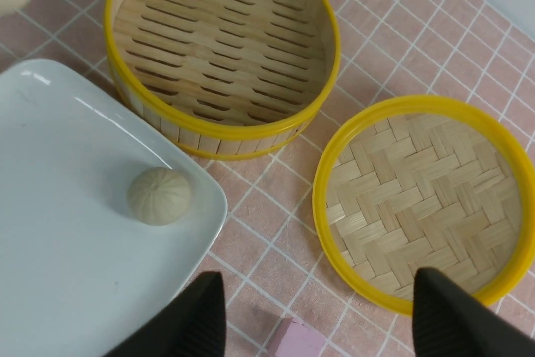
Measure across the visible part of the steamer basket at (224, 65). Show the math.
Physical size: about 20.5 cm
Edge pixels: (114, 79), (335, 79)
Size in the image = 335 - 114 = 221 px
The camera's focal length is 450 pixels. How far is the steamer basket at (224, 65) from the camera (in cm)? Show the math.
Depth = focal length * physical size / size in the image = 450 * 20.5 / 221 = 41.7 cm
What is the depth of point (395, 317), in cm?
45.3
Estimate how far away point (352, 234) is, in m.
0.460
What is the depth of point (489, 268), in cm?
44.0
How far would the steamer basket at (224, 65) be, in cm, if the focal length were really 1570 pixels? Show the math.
Depth = focal length * physical size / size in the image = 1570 * 20.5 / 221 = 145.6 cm
